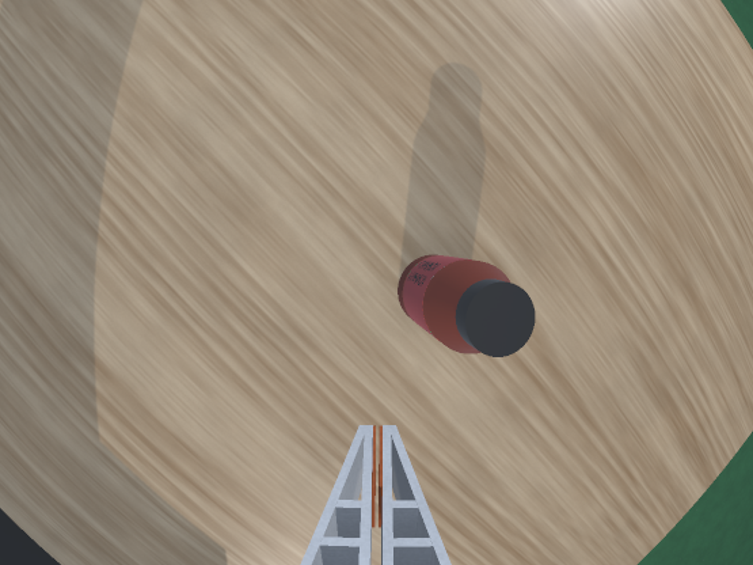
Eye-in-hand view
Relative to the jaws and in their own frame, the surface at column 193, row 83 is 11 cm left, 7 cm up and 20 cm forward.
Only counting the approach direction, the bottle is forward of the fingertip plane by 8 cm.
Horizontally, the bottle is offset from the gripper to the right.
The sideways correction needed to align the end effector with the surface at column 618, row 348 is 17 cm right.
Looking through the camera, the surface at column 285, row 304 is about 28 cm away.
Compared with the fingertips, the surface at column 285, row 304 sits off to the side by 5 cm left.
